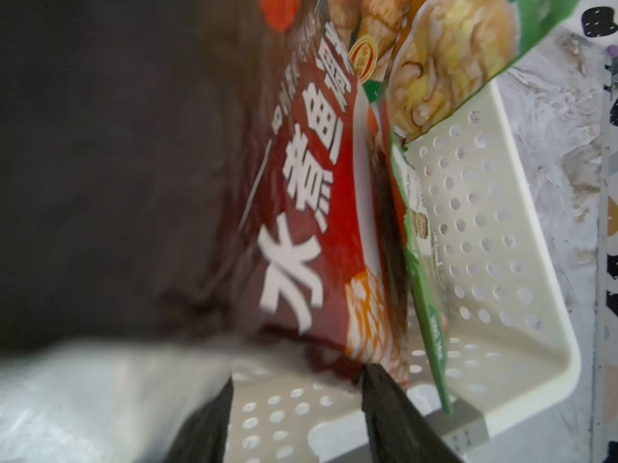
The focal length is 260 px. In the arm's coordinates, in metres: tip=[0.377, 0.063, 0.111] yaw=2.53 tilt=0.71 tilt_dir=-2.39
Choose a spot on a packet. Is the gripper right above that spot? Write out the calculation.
Packet: at (433, 49)
Going straight down, the gripper lands at: (275, 336)
Error right in the image: about 0.088 m
Error up in the image: about 0.172 m
Image right, in the arm's axes = (cos(yaw), sin(yaw)) = (cos(2.53), sin(2.53)) = (-0.819, 0.574)
Image up, in the arm's axes = (-sin(yaw), cos(yaw)) = (-0.574, -0.819)
Move = error right * image right + error up * image up = 0.088 * (-0.819, 0.574) + 0.172 * (-0.574, -0.819) = (-0.171, -0.090) m
Target = tip + move = (0.377, 0.063) + (-0.171, -0.090) = (0.206, -0.027) m
Distance to move = sqrt((-0.171)^2 + (-0.090)^2) = 0.193 m
Lined up (within 0.02 m)? 0.193 >= 0.02, so no
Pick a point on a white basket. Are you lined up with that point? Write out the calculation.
White basket: at (513, 362)
Going straight down, the gripper lands at: (275, 336)
Error right in the image: about 0.132 m
Error up in the image: about -0.007 m
Image right, in the arm's axes = (cos(yaw), sin(yaw)) = (cos(2.53), sin(2.53)) = (-0.819, 0.574)
Image up, in the arm's axes = (-sin(yaw), cos(yaw)) = (-0.574, -0.819)
Move = error right * image right + error up * image up = 0.132 * (-0.819, 0.574) + (-0.007) * (-0.574, -0.819) = (-0.104, 0.082) m
Target = tip + move = (0.377, 0.063) + (-0.104, 0.082) = (0.273, 0.145) m
Distance to move = sqrt((-0.104)^2 + 0.082^2) = 0.132 m
Lined up (within 0.02 m)? 0.132 >= 0.02, so no
